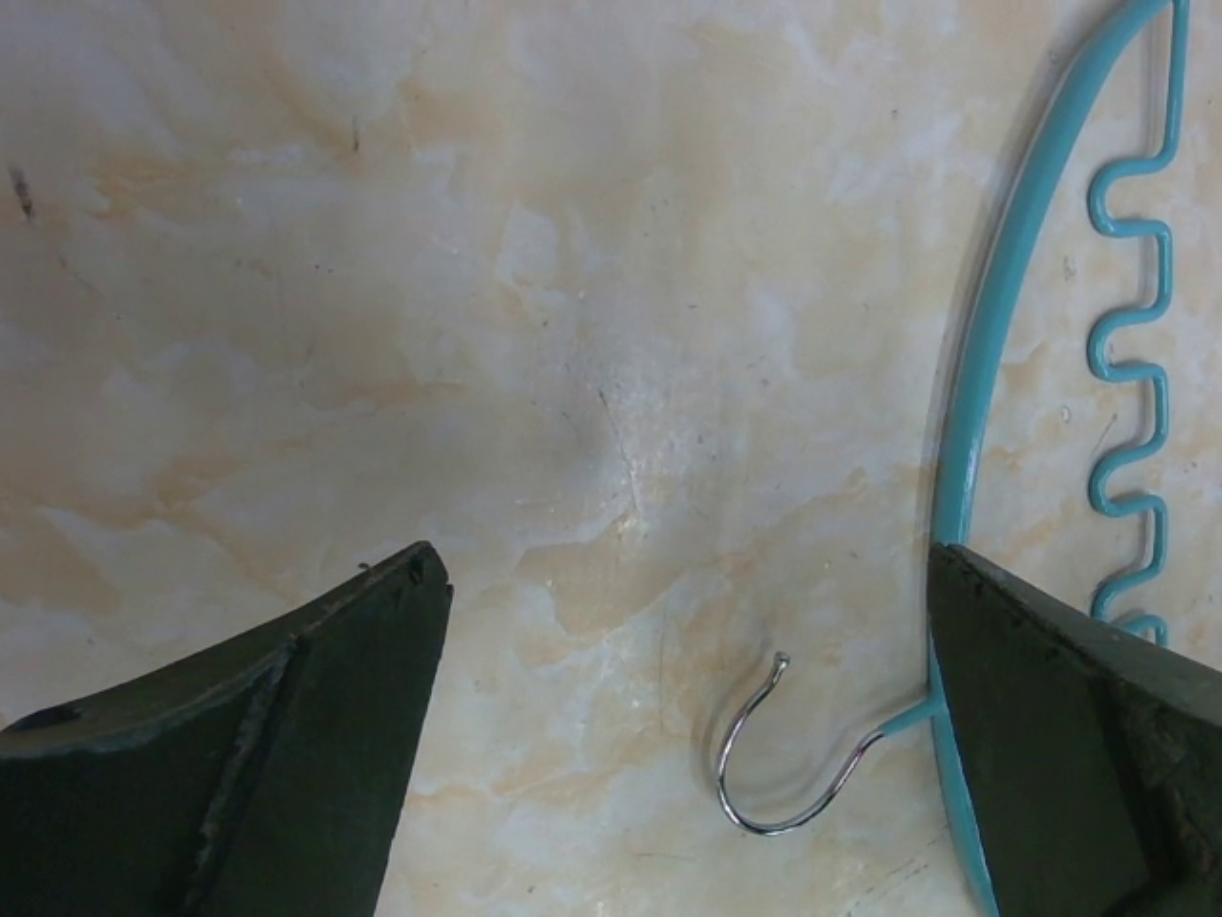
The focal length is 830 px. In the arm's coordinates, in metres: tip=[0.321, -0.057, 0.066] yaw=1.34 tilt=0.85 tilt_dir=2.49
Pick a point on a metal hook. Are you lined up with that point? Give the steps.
Metal hook: at (764, 830)
Where the gripper would land, going straight down: (587, 514)
Gap right in the image ≈ 0.055 m
Gap up in the image ≈ -0.098 m
Image right, in the arm's axes = (cos(yaw), sin(yaw)) = (cos(1.34), sin(1.34)) = (0.229, 0.973)
Image up, in the arm's axes = (-sin(yaw), cos(yaw)) = (-0.973, 0.229)
Move = gap right × image right + gap up × image up = 0.055 × (0.229, 0.973) + (-0.098) × (-0.973, 0.229) = (0.108, 0.031) m
New position = tip + move = (0.321, -0.057) + (0.108, 0.031) = (0.429, -0.026) m
Distance to move = √(0.108² + 0.031²) = 0.112 m
Lined up (within 0.02 m)? 0.112 ≥ 0.02, so no
